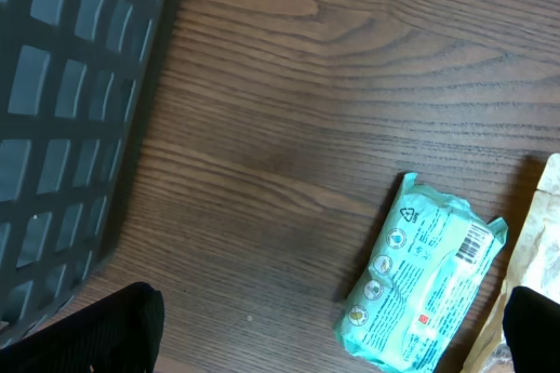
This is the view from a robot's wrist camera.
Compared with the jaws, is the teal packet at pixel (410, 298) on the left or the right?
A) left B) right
B) right
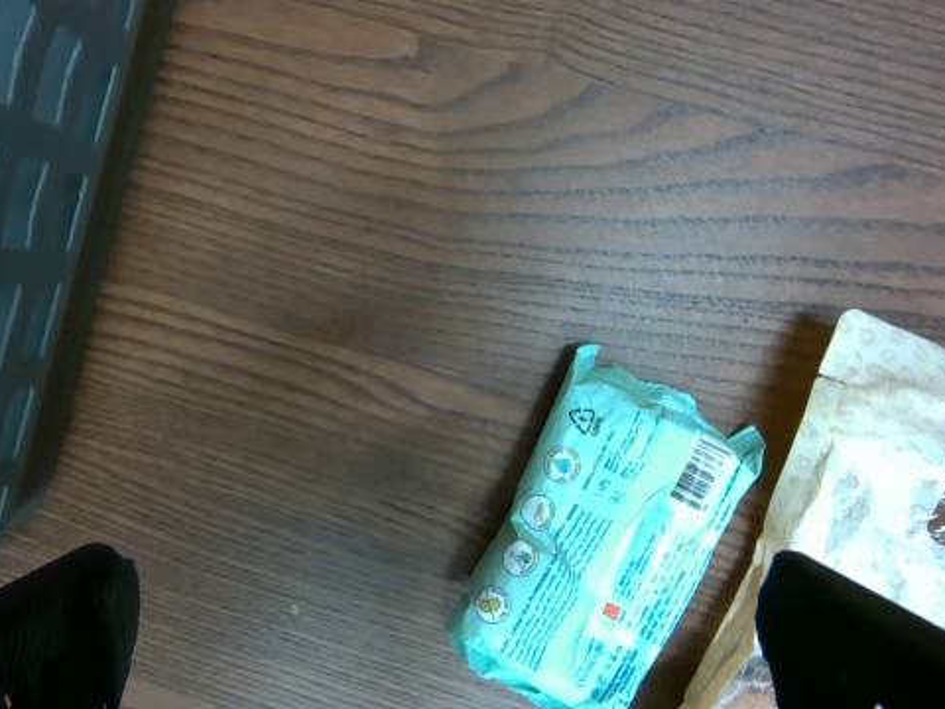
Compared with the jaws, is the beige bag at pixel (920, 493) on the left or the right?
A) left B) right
B) right
